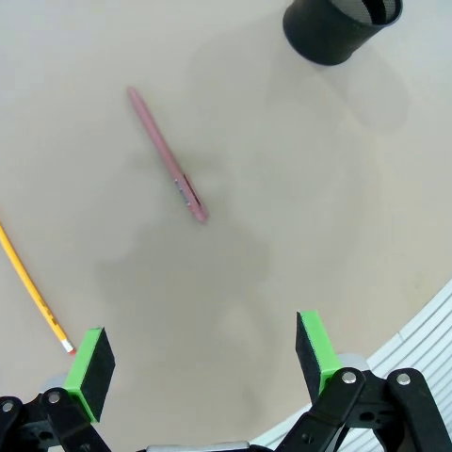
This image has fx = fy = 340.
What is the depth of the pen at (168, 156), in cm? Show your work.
Actual size: about 14.6 cm
Edge pixels: (129, 86), (204, 222)
Apparent size = sqrt((204 - 129)^2 + (222 - 86)^2) = 155 px
Depth = focal length * actual size / apparent size = 340 * 14.6 / 155 = 32.0 cm
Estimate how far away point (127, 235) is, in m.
0.312
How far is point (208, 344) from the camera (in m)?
0.327
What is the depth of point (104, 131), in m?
0.301
